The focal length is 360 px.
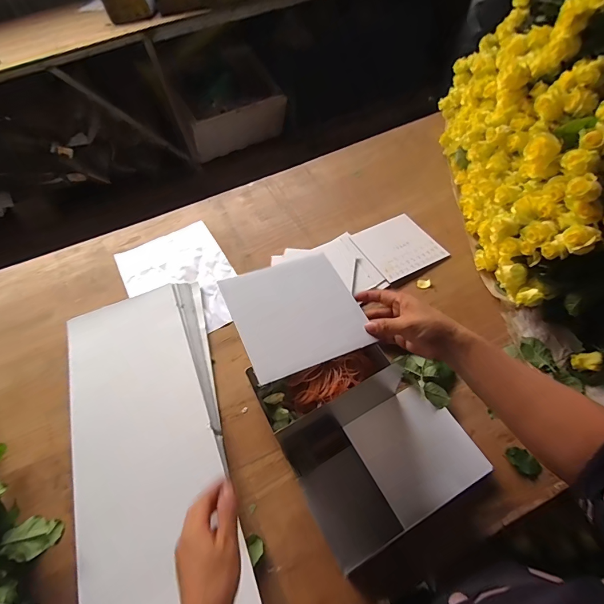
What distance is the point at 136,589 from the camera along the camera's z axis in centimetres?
52.1

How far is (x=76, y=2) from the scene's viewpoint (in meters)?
1.942

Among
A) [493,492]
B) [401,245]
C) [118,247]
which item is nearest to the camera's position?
[493,492]

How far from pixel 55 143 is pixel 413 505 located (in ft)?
6.632

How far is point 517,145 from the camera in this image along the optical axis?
2.139 feet

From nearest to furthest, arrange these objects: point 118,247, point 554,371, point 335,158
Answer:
1. point 554,371
2. point 118,247
3. point 335,158

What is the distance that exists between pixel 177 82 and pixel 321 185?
57.53 inches

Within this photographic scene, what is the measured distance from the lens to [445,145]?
37.81 inches

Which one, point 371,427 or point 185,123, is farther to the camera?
point 185,123

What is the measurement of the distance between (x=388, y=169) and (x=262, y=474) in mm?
791

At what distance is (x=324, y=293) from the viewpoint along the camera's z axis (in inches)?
19.07

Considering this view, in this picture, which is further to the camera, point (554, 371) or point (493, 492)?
point (554, 371)

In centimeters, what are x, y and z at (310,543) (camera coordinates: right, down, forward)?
(1.2, 34.2, 51.0)

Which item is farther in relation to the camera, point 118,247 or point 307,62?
point 307,62

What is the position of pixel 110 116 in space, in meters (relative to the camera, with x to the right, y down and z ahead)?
(-0.897, -0.867, 1.682)

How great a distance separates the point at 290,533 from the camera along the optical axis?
0.516 meters

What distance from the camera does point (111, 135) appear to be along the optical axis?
1743 mm

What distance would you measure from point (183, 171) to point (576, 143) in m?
1.827

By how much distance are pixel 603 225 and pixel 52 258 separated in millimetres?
1115

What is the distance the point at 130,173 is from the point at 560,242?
1.946 metres

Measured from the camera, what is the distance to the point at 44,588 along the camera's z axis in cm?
48.9

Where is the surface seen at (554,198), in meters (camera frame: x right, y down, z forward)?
(0.413, -0.169, 0.586)

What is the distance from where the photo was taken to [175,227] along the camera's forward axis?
0.908 m
